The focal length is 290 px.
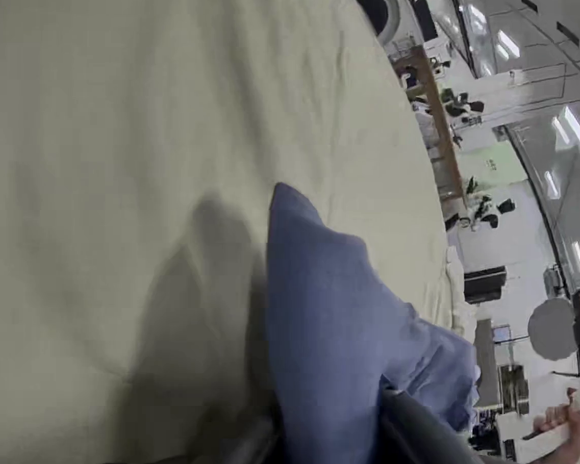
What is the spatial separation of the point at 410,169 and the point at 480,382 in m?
3.479

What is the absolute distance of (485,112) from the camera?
5.431 meters

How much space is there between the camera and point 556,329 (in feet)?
8.014

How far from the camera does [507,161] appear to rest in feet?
14.176

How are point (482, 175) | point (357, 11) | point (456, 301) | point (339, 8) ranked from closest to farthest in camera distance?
point (339, 8), point (357, 11), point (456, 301), point (482, 175)

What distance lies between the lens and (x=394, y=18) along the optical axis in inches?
44.16

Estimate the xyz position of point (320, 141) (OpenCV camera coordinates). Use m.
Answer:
(0.022, -0.069, 0.213)

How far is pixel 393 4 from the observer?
1056 mm

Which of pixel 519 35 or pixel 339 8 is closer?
pixel 339 8

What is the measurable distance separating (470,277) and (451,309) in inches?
209.75

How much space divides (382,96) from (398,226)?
0.279 metres

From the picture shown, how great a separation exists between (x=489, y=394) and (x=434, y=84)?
3394mm

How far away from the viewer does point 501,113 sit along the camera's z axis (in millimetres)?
5309

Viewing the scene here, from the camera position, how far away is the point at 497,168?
4.364 metres

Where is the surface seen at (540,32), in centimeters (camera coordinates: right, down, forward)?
(593.1, -519.8, 419.3)

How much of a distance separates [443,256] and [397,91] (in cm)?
49.5

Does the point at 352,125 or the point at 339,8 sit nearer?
the point at 352,125

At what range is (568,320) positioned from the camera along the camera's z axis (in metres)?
2.346

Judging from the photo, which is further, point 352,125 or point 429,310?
point 429,310

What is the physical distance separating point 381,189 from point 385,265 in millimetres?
97

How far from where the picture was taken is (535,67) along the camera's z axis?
4526 mm

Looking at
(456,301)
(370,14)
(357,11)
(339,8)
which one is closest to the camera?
(339,8)

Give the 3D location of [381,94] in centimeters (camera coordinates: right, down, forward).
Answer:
(16.3, -26.2, 48.8)
